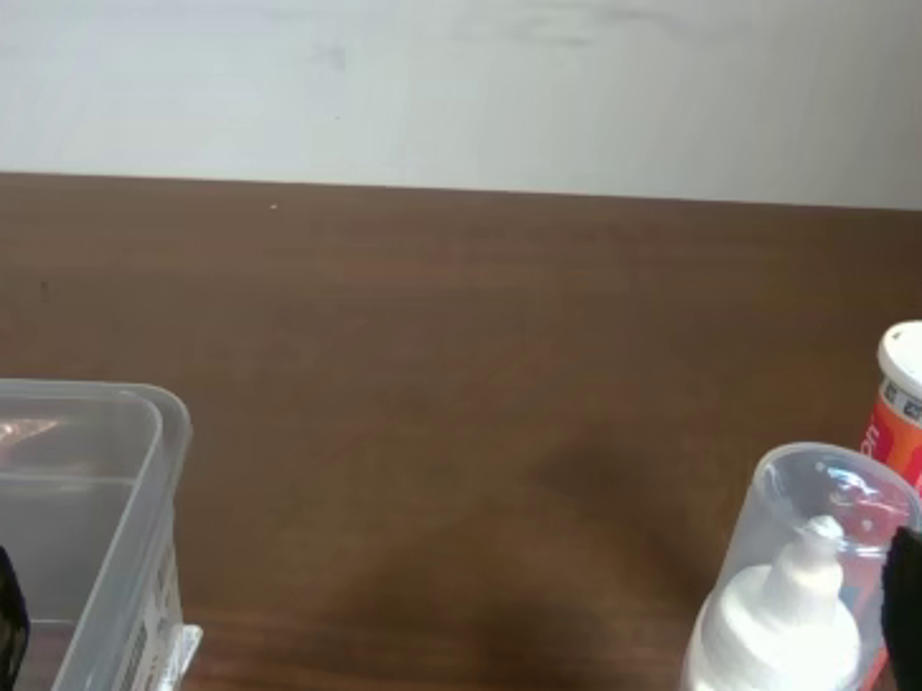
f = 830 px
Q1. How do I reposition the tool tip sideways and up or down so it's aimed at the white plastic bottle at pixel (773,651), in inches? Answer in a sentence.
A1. Translate 2.7 inches right and 2.3 inches down.

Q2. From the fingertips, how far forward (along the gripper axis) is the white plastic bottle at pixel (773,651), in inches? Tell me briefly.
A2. 1.7 inches from the fingertips.

